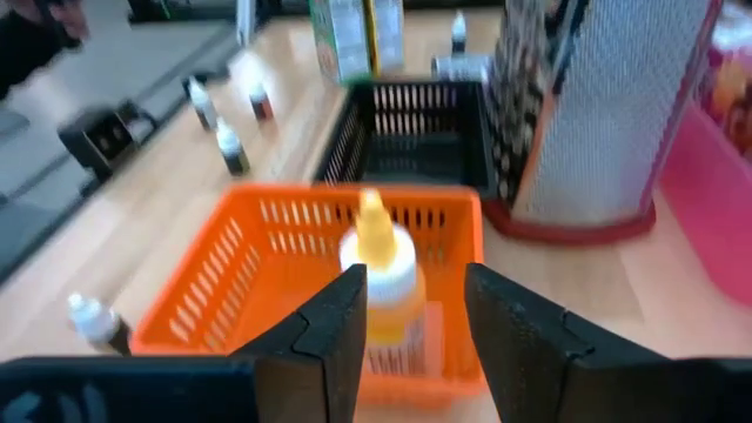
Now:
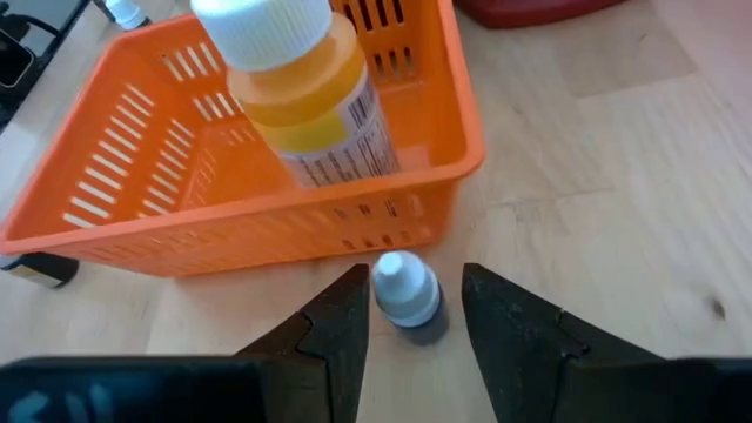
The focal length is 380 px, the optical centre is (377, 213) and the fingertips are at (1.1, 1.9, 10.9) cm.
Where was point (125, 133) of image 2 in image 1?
[220, 258]
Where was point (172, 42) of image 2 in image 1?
[272, 197]
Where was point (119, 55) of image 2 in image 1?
[232, 198]
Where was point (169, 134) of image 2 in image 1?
[246, 258]
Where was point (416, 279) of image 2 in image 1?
out of view
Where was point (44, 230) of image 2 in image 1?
[158, 337]
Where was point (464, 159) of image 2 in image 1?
[477, 382]
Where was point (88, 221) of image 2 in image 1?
[183, 330]
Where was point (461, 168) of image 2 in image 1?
[473, 389]
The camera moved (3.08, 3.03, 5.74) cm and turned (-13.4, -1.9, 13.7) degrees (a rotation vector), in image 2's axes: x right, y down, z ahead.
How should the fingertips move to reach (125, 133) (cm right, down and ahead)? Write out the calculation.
Same point in image 1: (220, 258)
Lens distortion: small
Without the rotation = (220, 258) rotated by (13.4, 1.9, -13.7) degrees = (240, 203)
Parallax in x = 240 − 125 = 115 px
Pixels from centre = 240 − 377 = -137 px
Depth = (focal length × move right − pixels from centre × move ahead) / parallax = (380 × 3.08 − (-137) × 5.74) / 115 = (1170.4 − (-786.38)) / 115 = 1956.78 / 115 = 17.0 cm
Right of the camera = (x − centre x) × depth / focal length = (125 − 377) × 17.0 / 380 = -11.3 cm
Down from the camera = (y − centre y) × depth / focal length = (133 − 213) × 17.0 / 380 = -3.6 cm
Offset = (right, down, depth) − fingertips = (-11.3, -3.6, 17.0) − (1.1, 1.9, 10.9) = (-12.4, -5.5, 6.1) cm
Would closing now pinch that exact spot? no
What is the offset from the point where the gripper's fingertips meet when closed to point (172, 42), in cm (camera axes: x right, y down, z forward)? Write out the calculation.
Same point in image 1: (272, 197)
Lens distortion: small
Without the rotation = (272, 197) rotated by (13.4, 1.9, -13.7) degrees = (271, 132)
Parallax in x = 271 − 172 = 99 px
Pixels from centre = 271 − 377 = -106 px
Depth = (focal length × move right − pixels from centre × move ahead) / parallax = (380 × 3.08 − (-106) × 5.74) / 99 = (1170.4 − (-608.44)) / 99 = 1778.84 / 99 = 18.0 cm
Right of the camera ≈ -9.9 cm
Down from the camera ≈ -8.2 cm
Offset = (right, down, depth) − fingertips = (-9.9, -8.2, 18.0) − (1.1, 1.9, 10.9) = (-11.0, -10.1, 7.1) cm
Would closing now pinch that exact spot? no
